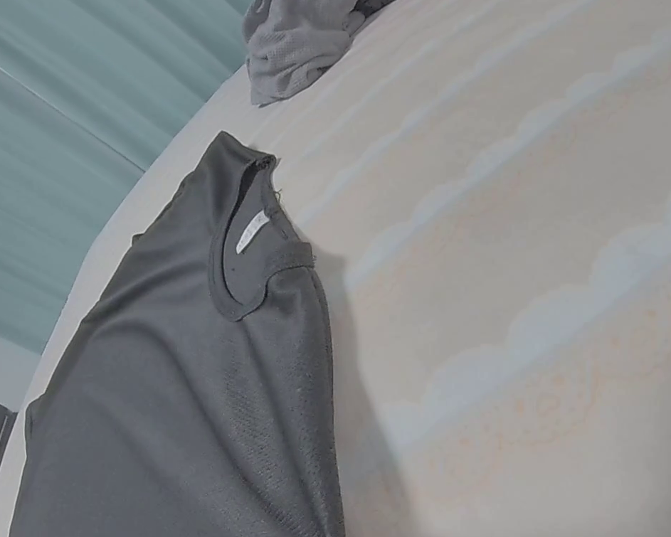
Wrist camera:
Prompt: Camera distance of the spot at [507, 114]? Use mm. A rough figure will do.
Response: I'd estimate 159 mm.

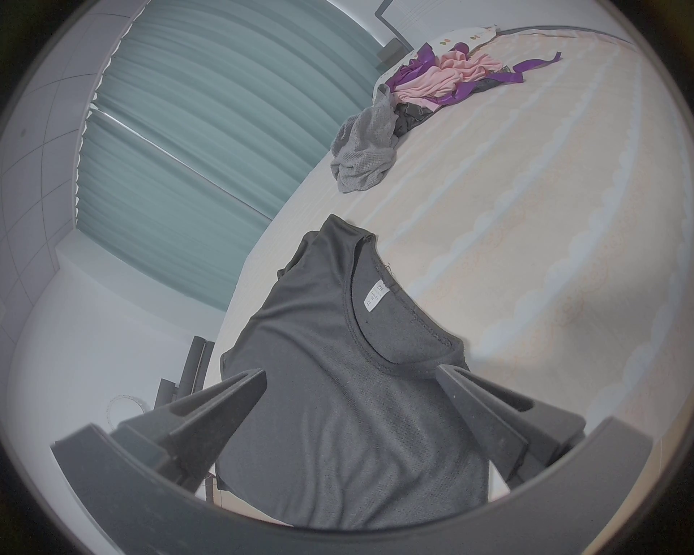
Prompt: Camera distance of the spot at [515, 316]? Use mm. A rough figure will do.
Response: I'd estimate 94 mm.

